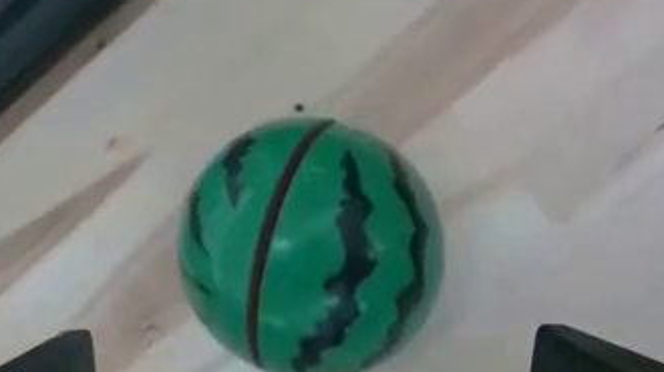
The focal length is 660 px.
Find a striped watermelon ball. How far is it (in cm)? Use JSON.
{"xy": [310, 250], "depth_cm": 13.2}
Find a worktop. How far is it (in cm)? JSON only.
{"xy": [654, 57], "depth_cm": 17.5}
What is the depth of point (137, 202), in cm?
21.2
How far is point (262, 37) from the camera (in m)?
0.207
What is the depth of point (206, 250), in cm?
14.4
